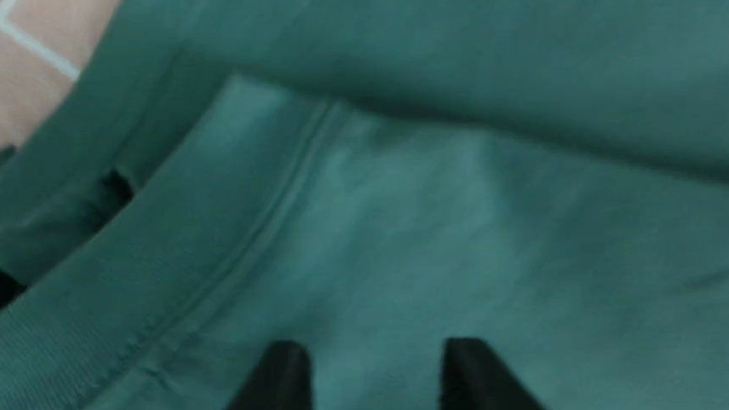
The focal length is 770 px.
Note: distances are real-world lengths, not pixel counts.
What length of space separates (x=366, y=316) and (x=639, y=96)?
0.268 ft

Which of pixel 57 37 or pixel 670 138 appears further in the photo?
pixel 57 37

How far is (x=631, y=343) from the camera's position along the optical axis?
17.5 centimetres

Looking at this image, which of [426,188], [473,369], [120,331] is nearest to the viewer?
[473,369]

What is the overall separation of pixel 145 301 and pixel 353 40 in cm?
8.3

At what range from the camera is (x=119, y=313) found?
0.157m

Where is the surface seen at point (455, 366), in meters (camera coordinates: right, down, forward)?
(0.012, 0.022, 0.104)

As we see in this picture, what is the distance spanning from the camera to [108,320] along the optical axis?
15.7 cm

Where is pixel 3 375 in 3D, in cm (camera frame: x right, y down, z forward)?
(-7.9, 3.7, 16.8)

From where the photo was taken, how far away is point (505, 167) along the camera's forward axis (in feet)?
0.589

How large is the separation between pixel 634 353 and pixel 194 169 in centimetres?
10.7

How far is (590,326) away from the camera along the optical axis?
0.580 feet

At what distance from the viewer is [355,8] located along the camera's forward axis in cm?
19.5

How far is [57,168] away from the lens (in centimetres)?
19.5

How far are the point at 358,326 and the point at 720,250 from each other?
8.3cm

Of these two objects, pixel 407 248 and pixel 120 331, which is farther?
pixel 407 248

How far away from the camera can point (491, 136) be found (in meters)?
0.181

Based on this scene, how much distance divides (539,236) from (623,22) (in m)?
0.055

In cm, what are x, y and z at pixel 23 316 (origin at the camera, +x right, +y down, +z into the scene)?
(-7.4, 2.4, 16.7)

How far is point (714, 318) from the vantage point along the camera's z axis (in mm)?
174

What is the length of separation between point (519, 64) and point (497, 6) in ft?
0.052

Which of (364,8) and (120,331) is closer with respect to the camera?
(120,331)

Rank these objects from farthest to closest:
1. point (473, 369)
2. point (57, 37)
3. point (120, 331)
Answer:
point (57, 37) > point (120, 331) > point (473, 369)
